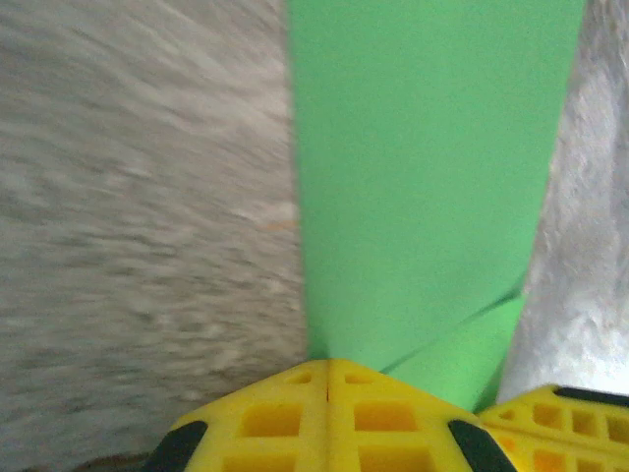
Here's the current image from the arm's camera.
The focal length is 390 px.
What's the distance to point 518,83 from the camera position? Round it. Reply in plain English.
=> The distance between the lens and point 518,83 is 11 centimeters.
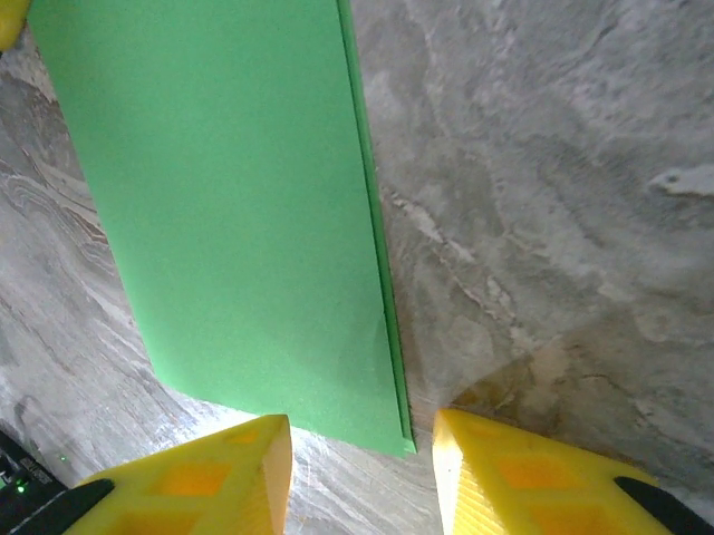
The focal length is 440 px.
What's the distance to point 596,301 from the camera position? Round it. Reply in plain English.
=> The distance between the lens and point 596,301 is 7 centimeters.
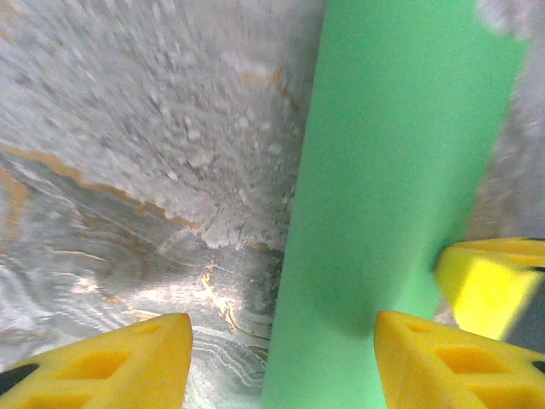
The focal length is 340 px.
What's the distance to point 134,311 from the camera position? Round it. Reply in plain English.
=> The distance between the lens and point 134,311 is 11 centimeters.
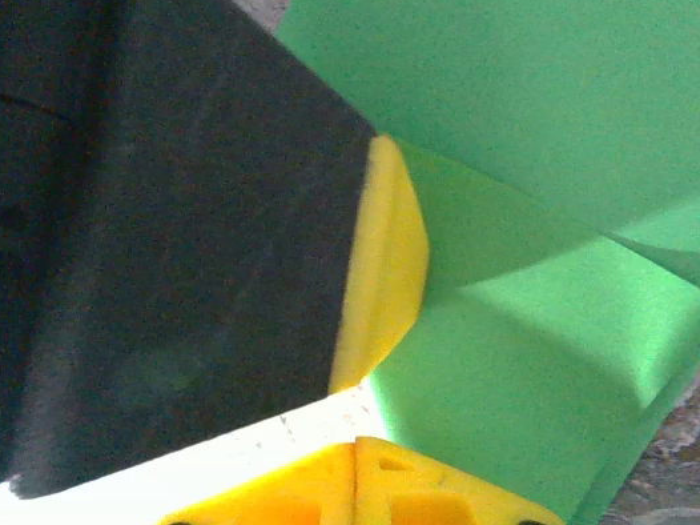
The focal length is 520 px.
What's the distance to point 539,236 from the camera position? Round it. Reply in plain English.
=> The distance between the lens and point 539,236 is 9 centimeters.
